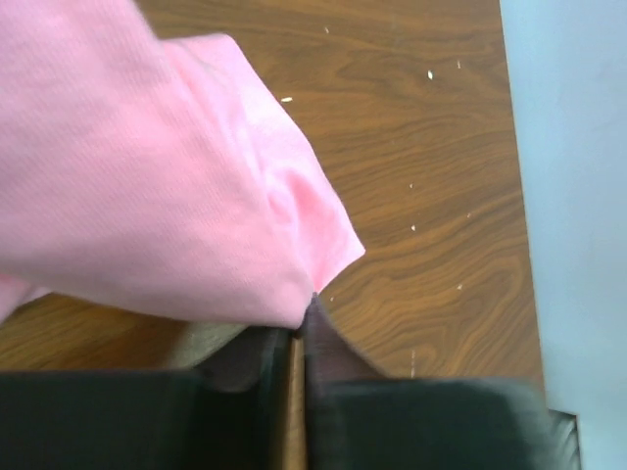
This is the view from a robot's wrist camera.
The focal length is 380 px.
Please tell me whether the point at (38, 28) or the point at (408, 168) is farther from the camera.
the point at (408, 168)

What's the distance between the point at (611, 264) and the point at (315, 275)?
38.6 centimetres

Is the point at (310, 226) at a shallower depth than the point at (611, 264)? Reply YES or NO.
YES

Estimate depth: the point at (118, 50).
10.2 centimetres

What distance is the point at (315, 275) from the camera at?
19.1 centimetres

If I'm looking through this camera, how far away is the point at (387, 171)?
25.2 centimetres

